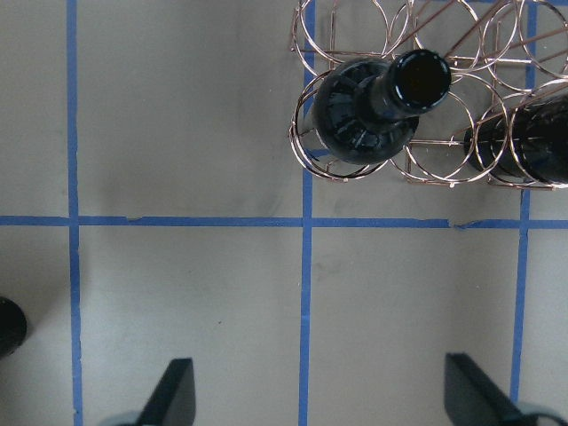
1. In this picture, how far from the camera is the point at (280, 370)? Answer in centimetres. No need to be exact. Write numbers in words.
forty-five centimetres
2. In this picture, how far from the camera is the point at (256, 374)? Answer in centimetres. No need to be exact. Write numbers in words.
forty-five centimetres
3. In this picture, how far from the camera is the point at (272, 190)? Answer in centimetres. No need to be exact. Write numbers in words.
forty-three centimetres
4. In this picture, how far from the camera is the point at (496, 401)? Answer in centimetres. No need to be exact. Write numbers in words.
eleven centimetres
